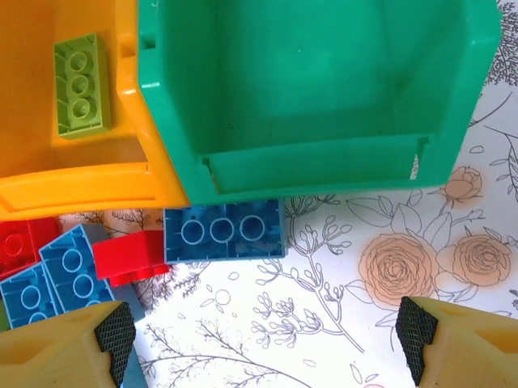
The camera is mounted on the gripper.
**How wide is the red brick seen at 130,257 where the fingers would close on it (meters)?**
Approximately 0.035 m.

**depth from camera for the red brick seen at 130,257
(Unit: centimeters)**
About 16.1 cm.

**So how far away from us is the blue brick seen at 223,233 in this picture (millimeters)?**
The blue brick seen at 223,233 sits about 165 mm away.

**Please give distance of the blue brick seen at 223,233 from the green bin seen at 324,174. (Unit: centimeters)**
Close to 6.0 cm.

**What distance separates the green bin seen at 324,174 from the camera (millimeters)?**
Maybe 142 mm.

